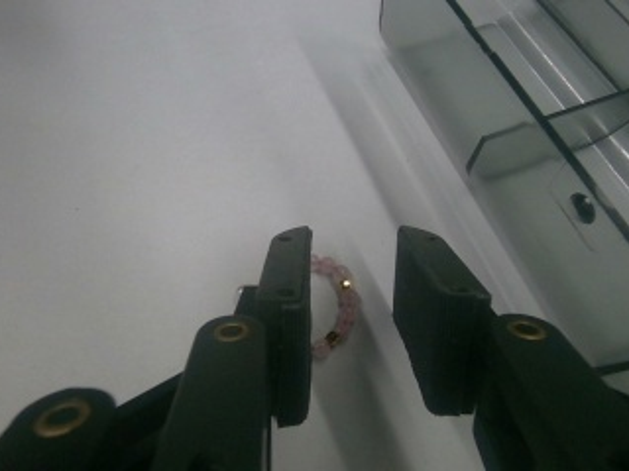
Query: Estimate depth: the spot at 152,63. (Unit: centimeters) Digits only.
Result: 15.4
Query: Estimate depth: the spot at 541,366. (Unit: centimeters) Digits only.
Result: 5.7
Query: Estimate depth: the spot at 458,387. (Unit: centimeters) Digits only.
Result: 7.0
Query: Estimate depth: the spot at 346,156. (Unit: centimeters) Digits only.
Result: 13.7
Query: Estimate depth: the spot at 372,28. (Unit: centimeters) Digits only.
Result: 16.2
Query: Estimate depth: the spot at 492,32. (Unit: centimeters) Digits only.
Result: 15.7
